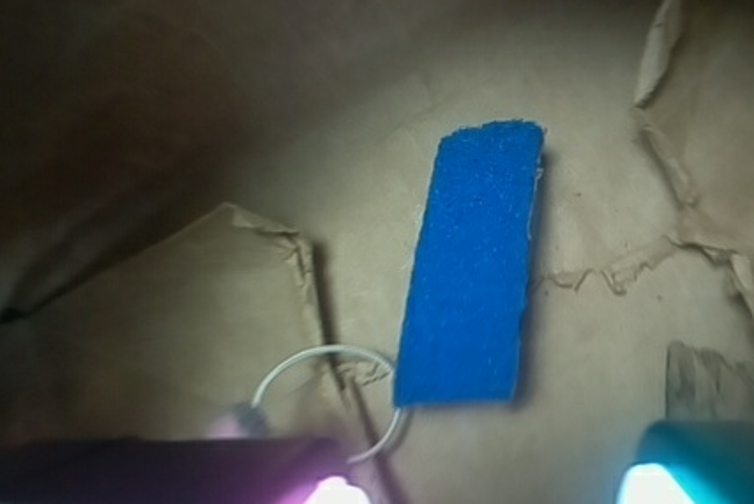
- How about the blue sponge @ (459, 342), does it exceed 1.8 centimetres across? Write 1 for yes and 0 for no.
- 1
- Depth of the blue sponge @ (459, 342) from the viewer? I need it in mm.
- The blue sponge @ (459, 342) sits 139 millimetres from the camera.
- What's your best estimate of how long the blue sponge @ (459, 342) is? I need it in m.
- The length of the blue sponge @ (459, 342) is about 0.069 metres.
